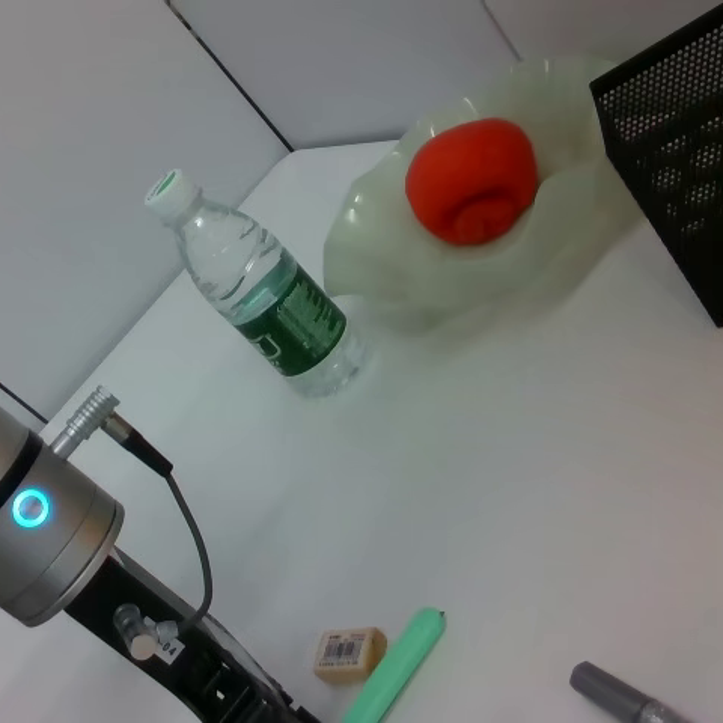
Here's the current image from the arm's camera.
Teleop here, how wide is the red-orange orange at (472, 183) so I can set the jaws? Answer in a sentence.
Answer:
To grasp the red-orange orange at (472, 183), the gripper must open about 83 mm.
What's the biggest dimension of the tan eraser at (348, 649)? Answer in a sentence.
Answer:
Along its longest axis, the tan eraser at (348, 649) measures 34 mm.
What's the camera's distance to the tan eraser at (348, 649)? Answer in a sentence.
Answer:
The image puts the tan eraser at (348, 649) at a depth of 431 mm.
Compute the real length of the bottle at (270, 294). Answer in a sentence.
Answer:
The estimate for the length of the bottle at (270, 294) is 182 mm.
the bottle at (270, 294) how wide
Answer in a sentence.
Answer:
From the image, the width of the bottle at (270, 294) is estimated at 59 mm.
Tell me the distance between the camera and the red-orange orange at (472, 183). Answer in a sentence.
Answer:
The distance from the camera to the red-orange orange at (472, 183) is 591 mm.
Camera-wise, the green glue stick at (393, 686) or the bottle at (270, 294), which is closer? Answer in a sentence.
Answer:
Comparing how far the green glue stick at (393, 686) and the bottle at (270, 294) are from the camera, the nearer is the green glue stick.
